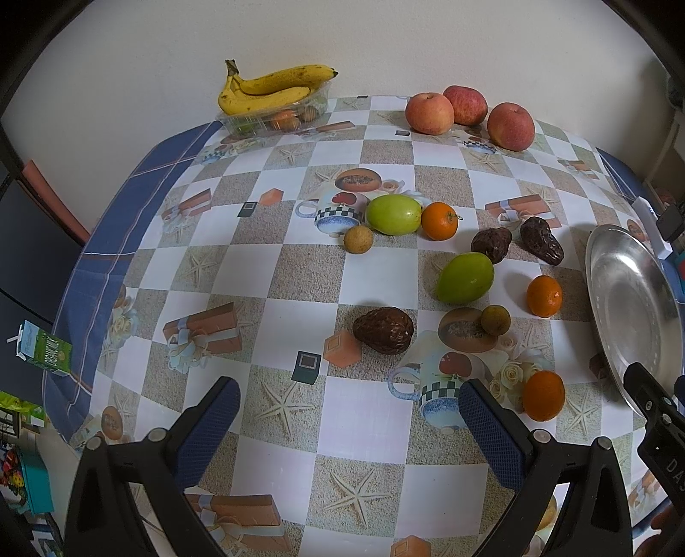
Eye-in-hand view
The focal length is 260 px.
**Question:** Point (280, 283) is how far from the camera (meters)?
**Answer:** 0.233 m

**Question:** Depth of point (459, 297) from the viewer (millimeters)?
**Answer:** 188 mm

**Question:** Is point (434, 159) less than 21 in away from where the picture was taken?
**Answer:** yep

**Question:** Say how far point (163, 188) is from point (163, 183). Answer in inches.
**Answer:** 0.8 in

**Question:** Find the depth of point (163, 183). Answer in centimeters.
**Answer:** 35.5 cm

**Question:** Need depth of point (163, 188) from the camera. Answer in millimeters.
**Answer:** 346 mm

